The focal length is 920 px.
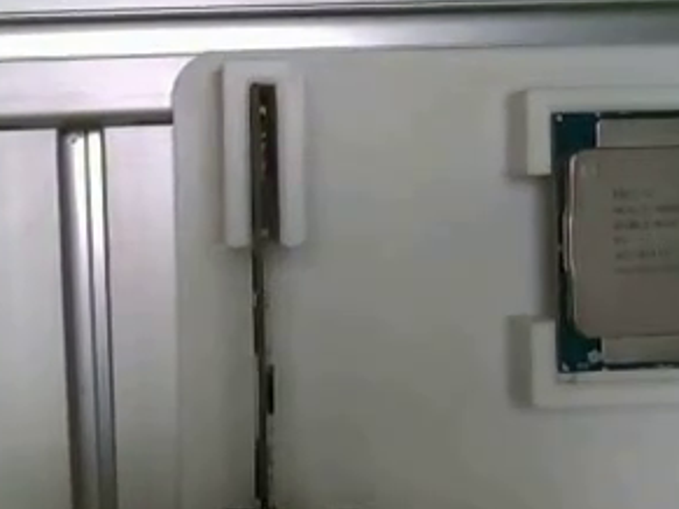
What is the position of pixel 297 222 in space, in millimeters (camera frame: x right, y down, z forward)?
(-8, -6, 170)

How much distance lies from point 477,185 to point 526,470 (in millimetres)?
61

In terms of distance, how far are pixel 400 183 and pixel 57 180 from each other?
7.3 cm

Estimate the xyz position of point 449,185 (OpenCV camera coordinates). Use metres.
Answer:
(0.023, -0.015, 0.197)

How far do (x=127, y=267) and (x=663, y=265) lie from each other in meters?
0.110

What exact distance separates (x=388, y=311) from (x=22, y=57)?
95 millimetres

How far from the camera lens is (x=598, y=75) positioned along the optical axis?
7.87 inches

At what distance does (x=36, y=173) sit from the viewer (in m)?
0.191

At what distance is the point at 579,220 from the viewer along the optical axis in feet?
0.622

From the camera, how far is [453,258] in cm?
19.8

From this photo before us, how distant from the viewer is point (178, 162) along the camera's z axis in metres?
0.191

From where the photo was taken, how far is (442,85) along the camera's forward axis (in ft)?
0.644

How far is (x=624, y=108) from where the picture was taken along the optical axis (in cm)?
19.2

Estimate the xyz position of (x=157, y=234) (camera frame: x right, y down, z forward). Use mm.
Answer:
(-39, -4, 195)

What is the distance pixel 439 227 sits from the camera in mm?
197

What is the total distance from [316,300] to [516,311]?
0.140 feet

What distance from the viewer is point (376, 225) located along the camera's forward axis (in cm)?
19.6

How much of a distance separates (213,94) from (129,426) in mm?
74
